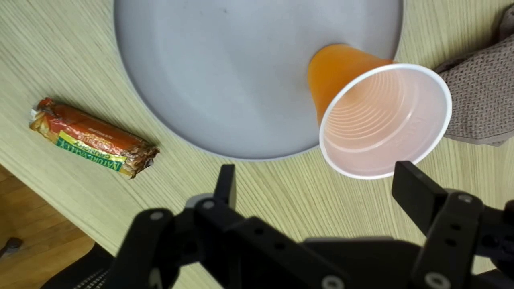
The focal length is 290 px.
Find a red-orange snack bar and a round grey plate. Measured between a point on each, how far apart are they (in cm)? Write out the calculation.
Red-orange snack bar: pixel (92, 134), depth ≈ 29.8 cm
Round grey plate: pixel (225, 88), depth ≈ 30.8 cm
Offset in the image plane ≈ 14.1 cm
Depth offset = 30.8 - 29.8 = 1.0 cm
Total distance = sqrt(offset in the image plane^2 + depth offset^2) = sqrt(14.1^2 + 1.0^2) = 14.1 cm
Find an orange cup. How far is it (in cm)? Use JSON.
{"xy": [345, 76], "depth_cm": 20.4}
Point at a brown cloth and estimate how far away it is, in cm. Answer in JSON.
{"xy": [482, 92], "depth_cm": 30.7}
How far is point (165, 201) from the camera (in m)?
0.388
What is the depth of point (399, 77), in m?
0.229
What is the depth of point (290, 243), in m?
0.088
